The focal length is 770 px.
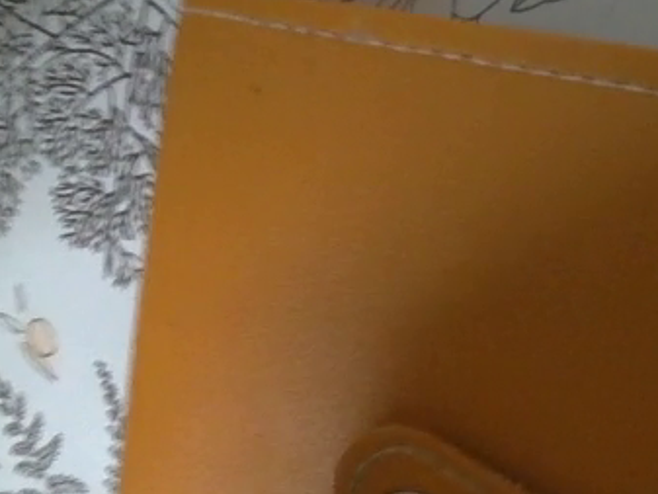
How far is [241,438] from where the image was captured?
0.320 feet

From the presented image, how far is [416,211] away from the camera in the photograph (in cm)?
8.1

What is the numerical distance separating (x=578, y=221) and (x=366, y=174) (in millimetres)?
23

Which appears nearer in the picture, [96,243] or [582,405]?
[582,405]

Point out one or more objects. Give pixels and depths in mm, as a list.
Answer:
- card holder [475, 288]: 78 mm

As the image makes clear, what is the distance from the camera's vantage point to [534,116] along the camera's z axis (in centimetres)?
7.4

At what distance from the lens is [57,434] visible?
0.14m

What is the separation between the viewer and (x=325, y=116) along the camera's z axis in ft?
0.28

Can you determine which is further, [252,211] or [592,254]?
[252,211]

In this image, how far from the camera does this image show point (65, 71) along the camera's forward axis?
127mm

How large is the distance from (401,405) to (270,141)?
0.03 meters

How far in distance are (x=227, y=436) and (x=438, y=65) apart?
0.175 ft

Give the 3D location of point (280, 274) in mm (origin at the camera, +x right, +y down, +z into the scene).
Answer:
(-6, 3, 91)

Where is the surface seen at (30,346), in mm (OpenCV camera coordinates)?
(-57, 19, 143)

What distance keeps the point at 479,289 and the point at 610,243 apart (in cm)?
1.4

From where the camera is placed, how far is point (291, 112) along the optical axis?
0.288 feet

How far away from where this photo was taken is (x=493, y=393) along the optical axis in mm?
78

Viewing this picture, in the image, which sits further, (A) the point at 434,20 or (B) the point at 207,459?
(B) the point at 207,459
